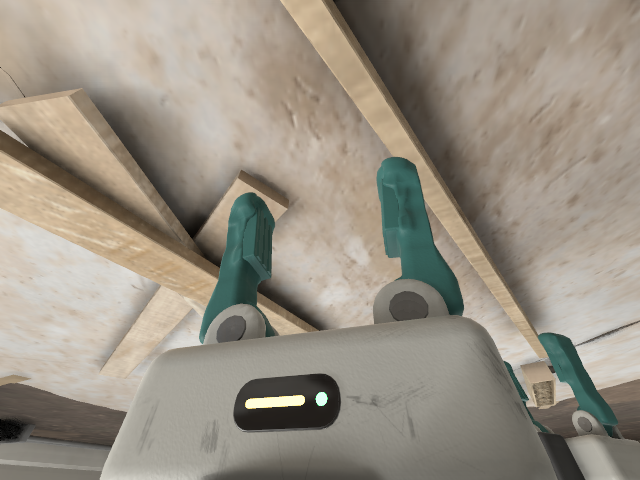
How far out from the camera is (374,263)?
0.327 m

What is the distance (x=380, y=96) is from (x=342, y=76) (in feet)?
0.079

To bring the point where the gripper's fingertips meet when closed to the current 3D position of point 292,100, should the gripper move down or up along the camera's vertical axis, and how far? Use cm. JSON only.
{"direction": "up", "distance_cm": 8.4}

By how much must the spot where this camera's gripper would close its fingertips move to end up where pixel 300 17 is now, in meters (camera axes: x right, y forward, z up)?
(-0.010, -0.003, 0.083)

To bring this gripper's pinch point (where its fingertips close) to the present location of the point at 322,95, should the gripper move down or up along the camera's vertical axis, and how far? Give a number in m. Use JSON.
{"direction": "up", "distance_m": 0.086}

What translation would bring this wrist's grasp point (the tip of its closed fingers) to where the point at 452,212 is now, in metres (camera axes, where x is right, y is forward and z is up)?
(0.106, 0.082, 0.001)

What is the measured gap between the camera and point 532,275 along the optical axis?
353mm

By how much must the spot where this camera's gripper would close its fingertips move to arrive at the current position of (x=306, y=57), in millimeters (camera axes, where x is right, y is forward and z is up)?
(-10, 49, 102)

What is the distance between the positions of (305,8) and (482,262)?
24.9cm

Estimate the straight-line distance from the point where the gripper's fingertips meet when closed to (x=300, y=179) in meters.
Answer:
0.123

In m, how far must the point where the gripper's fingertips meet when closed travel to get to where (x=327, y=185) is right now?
0.125

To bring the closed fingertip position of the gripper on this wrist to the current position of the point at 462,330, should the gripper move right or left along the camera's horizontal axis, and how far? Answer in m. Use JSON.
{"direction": "right", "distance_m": 0.024}

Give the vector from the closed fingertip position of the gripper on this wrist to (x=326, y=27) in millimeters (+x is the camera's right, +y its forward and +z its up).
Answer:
(2, -1, 81)

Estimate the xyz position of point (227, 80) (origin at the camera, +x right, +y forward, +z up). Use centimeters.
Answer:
(-6.6, 17.9, 11.3)

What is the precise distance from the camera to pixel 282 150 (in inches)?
8.54

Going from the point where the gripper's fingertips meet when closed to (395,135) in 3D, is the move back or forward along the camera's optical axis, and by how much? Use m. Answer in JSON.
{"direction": "forward", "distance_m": 0.037}

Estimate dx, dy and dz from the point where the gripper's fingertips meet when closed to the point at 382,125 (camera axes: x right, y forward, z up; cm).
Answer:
(3.7, 3.3, 4.9)

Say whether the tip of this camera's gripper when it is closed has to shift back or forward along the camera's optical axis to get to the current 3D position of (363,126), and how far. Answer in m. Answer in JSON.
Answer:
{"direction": "forward", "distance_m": 0.082}

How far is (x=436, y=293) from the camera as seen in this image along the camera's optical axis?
0.064 meters
